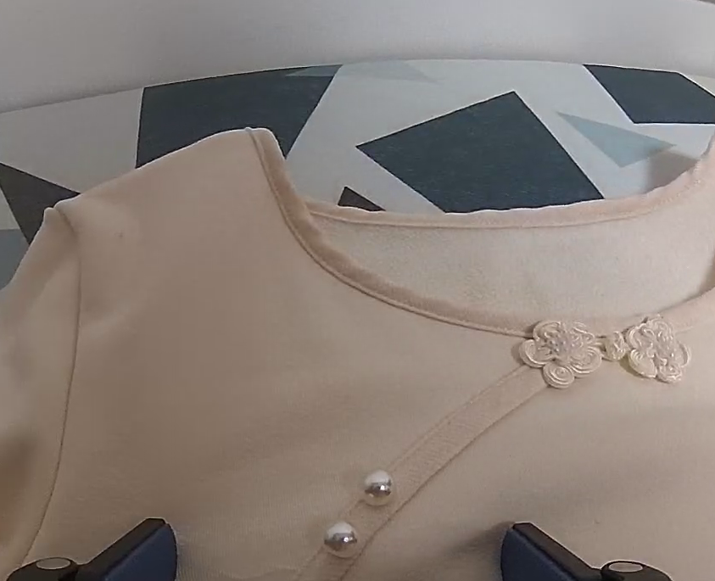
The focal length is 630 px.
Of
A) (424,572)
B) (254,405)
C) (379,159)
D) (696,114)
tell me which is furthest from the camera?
(696,114)

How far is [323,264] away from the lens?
18.7 cm

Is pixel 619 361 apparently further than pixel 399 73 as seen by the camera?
No

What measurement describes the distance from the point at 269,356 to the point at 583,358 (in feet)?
0.292

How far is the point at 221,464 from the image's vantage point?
0.150 m

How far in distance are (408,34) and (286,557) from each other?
304 mm

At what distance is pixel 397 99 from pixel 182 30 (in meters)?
0.125

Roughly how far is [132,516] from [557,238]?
154mm

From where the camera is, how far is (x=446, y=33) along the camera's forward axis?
0.353 m

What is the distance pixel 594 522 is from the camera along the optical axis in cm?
14.3

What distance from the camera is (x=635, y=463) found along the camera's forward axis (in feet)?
0.502

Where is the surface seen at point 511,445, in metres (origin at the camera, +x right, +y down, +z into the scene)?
(0.040, 0.039, 0.156)

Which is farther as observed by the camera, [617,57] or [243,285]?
[617,57]

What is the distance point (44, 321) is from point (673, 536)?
183 millimetres

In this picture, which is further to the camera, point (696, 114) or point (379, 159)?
point (696, 114)

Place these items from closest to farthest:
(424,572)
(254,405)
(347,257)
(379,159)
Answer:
(424,572) → (254,405) → (347,257) → (379,159)

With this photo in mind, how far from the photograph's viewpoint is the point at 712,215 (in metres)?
0.212

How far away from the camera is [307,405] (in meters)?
0.161

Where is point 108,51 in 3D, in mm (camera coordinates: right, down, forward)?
(-137, -139, 321)

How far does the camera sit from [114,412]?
0.155 meters

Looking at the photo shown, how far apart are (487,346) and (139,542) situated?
4.19 inches

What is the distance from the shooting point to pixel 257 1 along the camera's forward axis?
32.1 cm

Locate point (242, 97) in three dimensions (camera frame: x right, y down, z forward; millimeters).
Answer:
(-59, -103, 318)
